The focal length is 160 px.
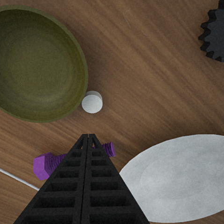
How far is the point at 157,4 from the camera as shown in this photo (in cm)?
14.4

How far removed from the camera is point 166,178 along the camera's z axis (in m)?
0.263

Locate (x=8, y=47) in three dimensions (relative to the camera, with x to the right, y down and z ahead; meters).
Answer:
(-0.100, -0.063, 0.144)

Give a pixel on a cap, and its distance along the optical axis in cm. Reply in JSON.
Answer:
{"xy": [92, 102], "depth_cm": 17.4}

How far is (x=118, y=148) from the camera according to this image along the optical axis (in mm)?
229

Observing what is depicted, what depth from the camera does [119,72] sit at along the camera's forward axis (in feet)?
0.566

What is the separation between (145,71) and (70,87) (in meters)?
0.083

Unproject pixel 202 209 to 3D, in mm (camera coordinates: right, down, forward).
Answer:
(159, 173, 295)

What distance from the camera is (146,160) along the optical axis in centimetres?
23.0

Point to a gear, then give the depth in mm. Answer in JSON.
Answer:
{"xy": [222, 31], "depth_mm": 150}

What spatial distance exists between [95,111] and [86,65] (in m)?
0.059

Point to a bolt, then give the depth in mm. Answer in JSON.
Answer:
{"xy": [51, 162], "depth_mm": 207}

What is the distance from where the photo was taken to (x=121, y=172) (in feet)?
0.734

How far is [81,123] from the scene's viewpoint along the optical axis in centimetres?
20.2

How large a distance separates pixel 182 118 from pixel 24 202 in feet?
1.021

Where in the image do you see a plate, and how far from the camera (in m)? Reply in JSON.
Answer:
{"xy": [188, 177], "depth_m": 0.265}

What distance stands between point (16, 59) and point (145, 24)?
131mm

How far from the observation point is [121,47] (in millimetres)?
159

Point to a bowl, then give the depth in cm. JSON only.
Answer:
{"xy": [27, 63], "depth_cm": 15.5}
